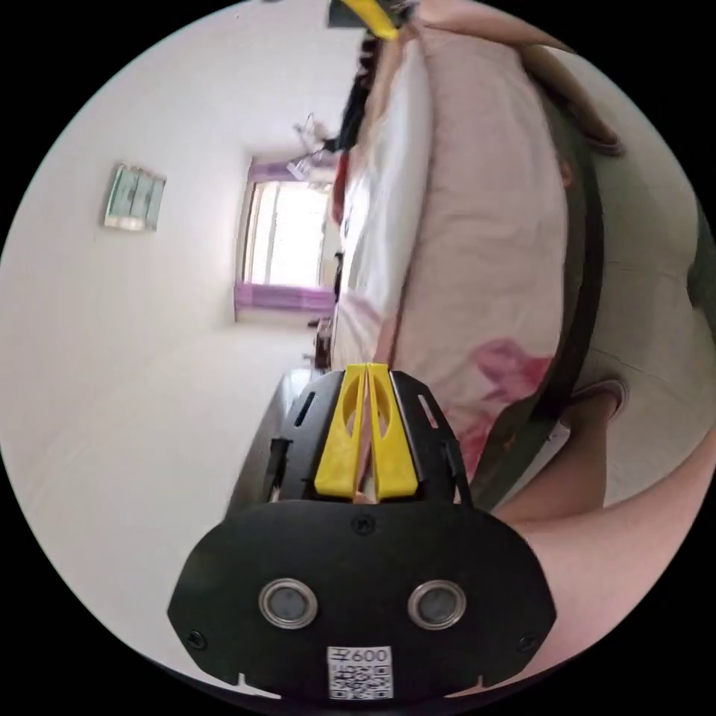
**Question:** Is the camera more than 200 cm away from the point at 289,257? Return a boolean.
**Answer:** True

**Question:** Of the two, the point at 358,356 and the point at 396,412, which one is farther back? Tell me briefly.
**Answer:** the point at 358,356

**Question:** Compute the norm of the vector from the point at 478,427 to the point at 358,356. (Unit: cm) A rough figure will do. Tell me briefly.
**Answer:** approx 46 cm

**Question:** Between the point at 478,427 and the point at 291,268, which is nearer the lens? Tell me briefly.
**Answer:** The point at 478,427.

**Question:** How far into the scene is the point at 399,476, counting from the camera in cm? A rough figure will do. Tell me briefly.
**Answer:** The point at 399,476 sits about 7 cm away.

